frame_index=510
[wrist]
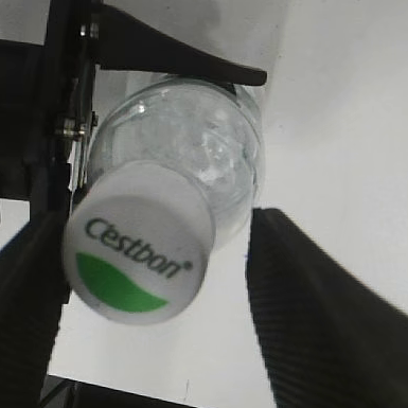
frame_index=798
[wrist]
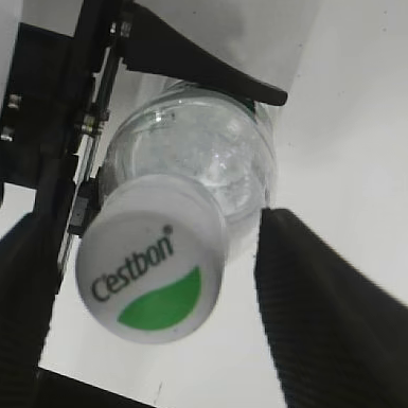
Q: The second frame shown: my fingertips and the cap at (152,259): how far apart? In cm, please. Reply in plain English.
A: The cap at (152,259) is located 1.3 centimeters from the end effector's fingertips.
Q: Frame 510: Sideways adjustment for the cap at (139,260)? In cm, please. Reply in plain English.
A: In the left-right direction, the cap at (139,260) is displaced from the claw by 0.4 centimeters to the left.
